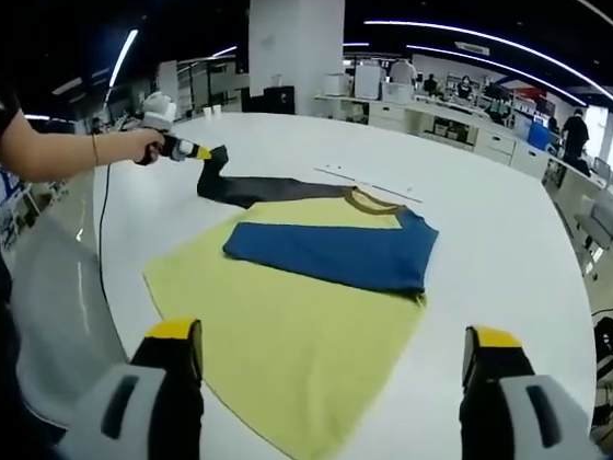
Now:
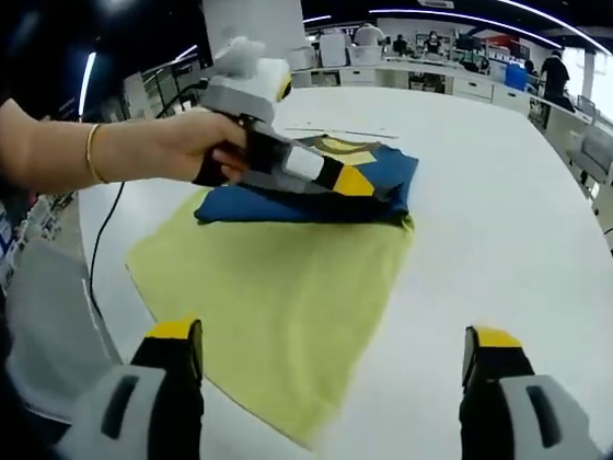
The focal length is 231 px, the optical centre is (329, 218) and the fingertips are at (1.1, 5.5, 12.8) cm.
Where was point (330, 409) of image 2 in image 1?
[338, 447]
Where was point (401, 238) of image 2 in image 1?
[414, 313]
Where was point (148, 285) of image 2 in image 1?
[167, 304]
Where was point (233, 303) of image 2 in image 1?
[254, 343]
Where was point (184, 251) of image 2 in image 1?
[206, 278]
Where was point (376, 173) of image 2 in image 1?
[399, 242]
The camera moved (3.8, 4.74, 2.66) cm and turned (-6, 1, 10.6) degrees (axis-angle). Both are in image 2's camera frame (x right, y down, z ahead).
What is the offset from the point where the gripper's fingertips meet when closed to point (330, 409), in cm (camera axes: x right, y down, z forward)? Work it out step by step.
Match in image 1: (338, 447)
Lens distortion: too large to triangulate
Depth by eye ~ 12.5 cm
Right of the camera ~ 0.0 cm
Down from the camera ~ 13.8 cm
From the fingertips = (right, down, depth) - fingertips = (0.0, 13.8, 12.5) - (1.1, 5.5, 12.8) = (-1.1, 8.3, -0.3) cm
Between the fingers? no
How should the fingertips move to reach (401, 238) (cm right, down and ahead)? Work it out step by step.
Match in image 1: (414, 313)
Lens distortion: too large to triangulate
Depth by eye ~ 24.3 cm
Right of the camera ~ 7.8 cm
Down from the camera ~ 2.2 cm
From the fingertips = (right, down, depth) - fingertips = (7.8, 2.2, 24.3) - (1.1, 5.5, 12.8) = (6.7, -3.3, 11.5) cm
Between the fingers? no
